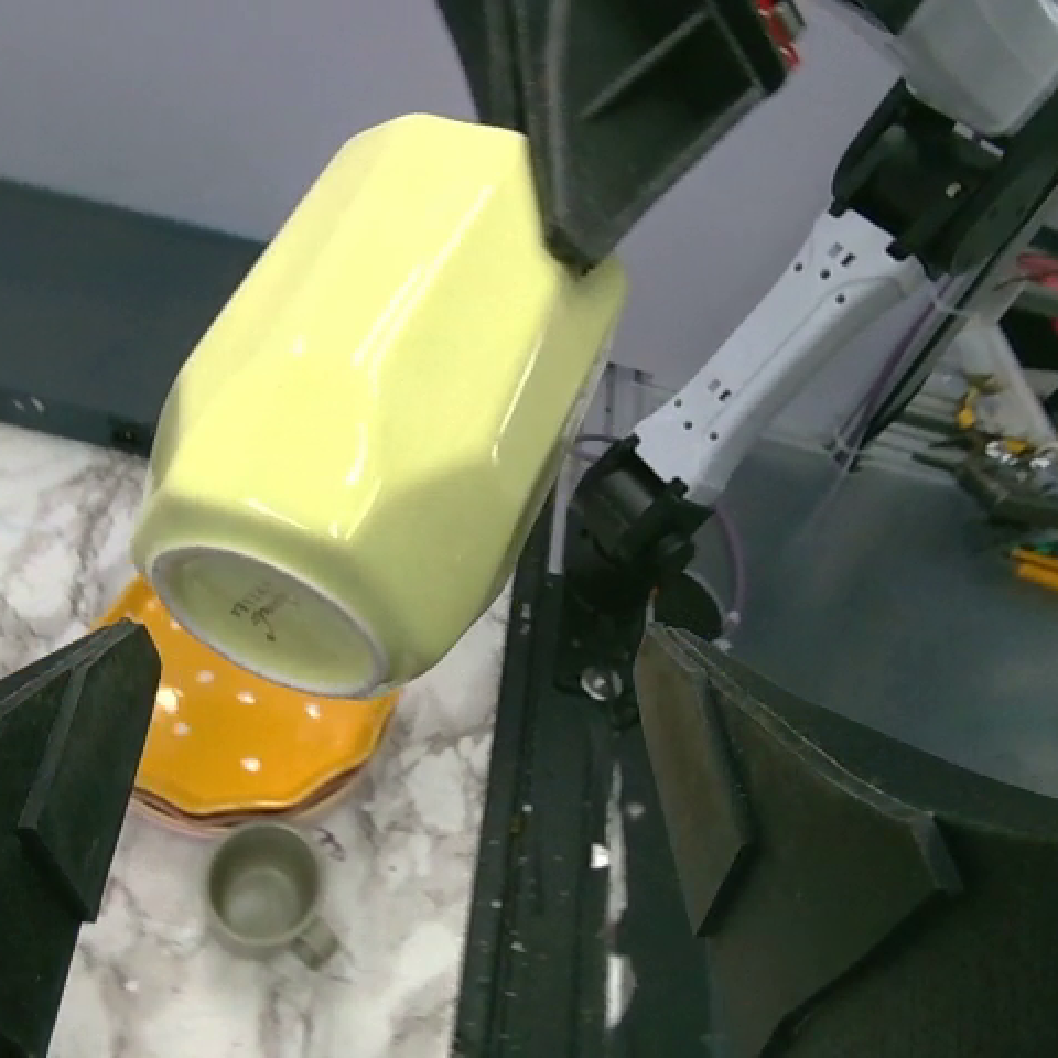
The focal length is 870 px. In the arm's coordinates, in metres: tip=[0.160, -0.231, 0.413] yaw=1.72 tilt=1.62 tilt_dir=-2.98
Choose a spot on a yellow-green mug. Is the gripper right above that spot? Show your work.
Yellow-green mug: at (373, 413)
Where the gripper would land: (393, 649)
Gap right in the image ≈ -0.009 m
Gap up in the image ≈ 0.028 m
Image right, in the arm's axes = (cos(yaw), sin(yaw)) = (cos(1.72), sin(1.72)) = (-0.149, 0.989)
Image up, in the arm's axes = (-sin(yaw), cos(yaw)) = (-0.989, -0.149)
Move = gap right × image right + gap up × image up = -0.009 × (-0.149, 0.989) + 0.028 × (-0.989, -0.149) = (-0.026, -0.013) m
New position = tip + move = (0.160, -0.231) + (-0.026, -0.013) = (0.134, -0.244) m
Length of the move = √((-0.026)² + (-0.013)²) = 0.029 m
Lined up (within 0.02 m)? 0.029 ≥ 0.02, so no
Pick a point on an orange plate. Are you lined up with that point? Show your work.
Orange plate: at (236, 743)
Where the gripper would land: (393, 649)
Gap right in the image ≈ -0.050 m
Gap up in the image ≈ 0.169 m, ignoring height (the point only appears below the landing spot because of the viewpoint)
Image right, in the arm's axes = (cos(yaw), sin(yaw)) = (cos(1.72), sin(1.72)) = (-0.149, 0.989)
Image up, in the arm's axes = (-sin(yaw), cos(yaw)) = (-0.989, -0.149)
Move = gap right × image right + gap up × image up = -0.050 × (-0.149, 0.989) + 0.169 × (-0.989, -0.149) = (-0.160, -0.075) m
New position = tip + move = (0.160, -0.231) + (-0.160, -0.075) = (0.000, -0.306) m
Length of the move = √((-0.160)² + (-0.075)²) = 0.177 m
Lined up (within 0.02 m)? 0.177 ≥ 0.02, so no
